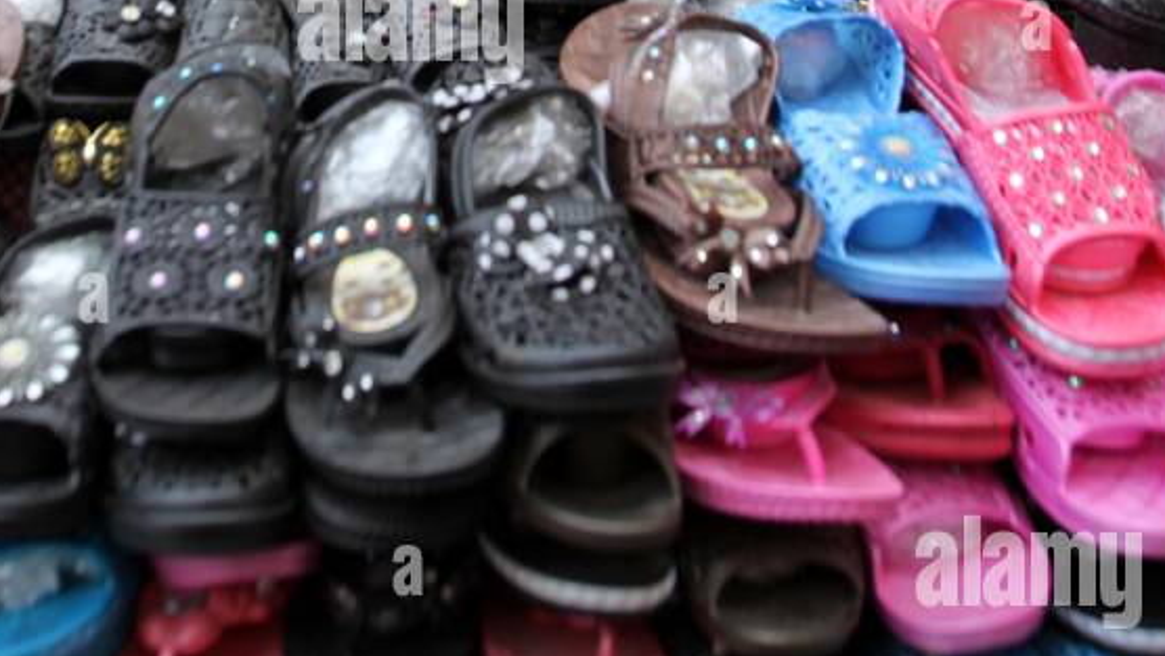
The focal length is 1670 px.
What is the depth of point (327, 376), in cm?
71.0
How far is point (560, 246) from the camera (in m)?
0.734
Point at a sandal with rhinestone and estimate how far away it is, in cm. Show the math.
Position in the image: (380, 311)
Edges: (353, 97), (401, 491)
Apparent size = √((401 - 353)² + (491 - 97)²) = 397 px
Actual size ≈ 17.0 cm
Distance = focal length · actual size / apparent size = 1670 · 17.0 / 397 = 71.5 cm
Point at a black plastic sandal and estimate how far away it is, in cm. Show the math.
Position in the image: (200, 252)
Edges: (177, 439), (221, 51)
Apparent size = √((221 - 177)² + (439 - 51)²) = 390 px
Actual size ≈ 17.3 cm
Distance = focal length · actual size / apparent size = 1670 · 17.3 / 390 = 74.1 cm
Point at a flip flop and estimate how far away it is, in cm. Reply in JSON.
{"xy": [1040, 166], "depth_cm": 81.7}
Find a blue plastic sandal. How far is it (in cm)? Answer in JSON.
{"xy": [874, 160], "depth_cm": 82.2}
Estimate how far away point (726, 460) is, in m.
0.747
